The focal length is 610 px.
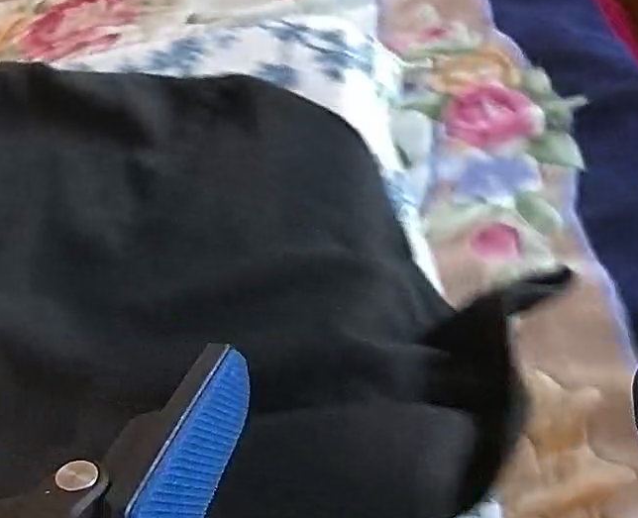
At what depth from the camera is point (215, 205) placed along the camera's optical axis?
0.215 meters

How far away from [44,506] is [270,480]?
78mm

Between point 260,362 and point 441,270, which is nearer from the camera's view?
point 260,362

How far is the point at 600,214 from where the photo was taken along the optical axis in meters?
0.512

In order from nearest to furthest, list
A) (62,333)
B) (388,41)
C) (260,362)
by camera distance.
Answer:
(260,362), (62,333), (388,41)

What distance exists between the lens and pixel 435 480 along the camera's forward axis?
138mm

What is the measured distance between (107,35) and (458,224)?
0.705 m

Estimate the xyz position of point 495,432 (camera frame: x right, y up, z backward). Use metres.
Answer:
(0.048, -0.050, -0.165)

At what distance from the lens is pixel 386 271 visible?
19.6 centimetres

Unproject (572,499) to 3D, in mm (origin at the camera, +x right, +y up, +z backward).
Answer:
(162, -168, -366)

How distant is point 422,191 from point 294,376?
436mm

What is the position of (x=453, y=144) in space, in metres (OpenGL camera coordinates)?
(0.137, 0.118, -0.610)

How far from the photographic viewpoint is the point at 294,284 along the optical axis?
18.8 cm

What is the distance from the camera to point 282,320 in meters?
0.180

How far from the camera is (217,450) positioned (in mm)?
106

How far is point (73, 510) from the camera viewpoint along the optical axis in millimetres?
73

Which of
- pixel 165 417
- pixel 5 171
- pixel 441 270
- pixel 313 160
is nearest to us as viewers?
pixel 165 417

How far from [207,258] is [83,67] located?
0.594 ft

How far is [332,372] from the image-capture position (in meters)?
0.167

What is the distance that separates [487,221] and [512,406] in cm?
39.2

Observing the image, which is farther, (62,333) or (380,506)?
(62,333)

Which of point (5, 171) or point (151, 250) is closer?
point (151, 250)

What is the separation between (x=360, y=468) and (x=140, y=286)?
99 mm
